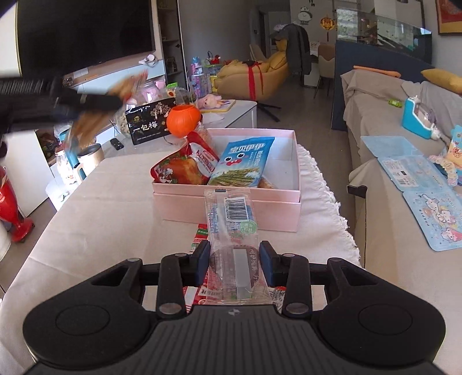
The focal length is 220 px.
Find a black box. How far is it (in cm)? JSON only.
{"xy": [150, 124], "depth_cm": 87.3}
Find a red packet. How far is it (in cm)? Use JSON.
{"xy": [185, 164], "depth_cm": 32.0}
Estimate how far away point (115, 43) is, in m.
1.569
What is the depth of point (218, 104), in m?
1.160
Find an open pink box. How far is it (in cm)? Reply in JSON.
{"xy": [186, 206], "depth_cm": 28.6}
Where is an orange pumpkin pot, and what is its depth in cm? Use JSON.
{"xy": [183, 120], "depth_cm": 79.6}
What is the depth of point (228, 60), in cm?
377.6
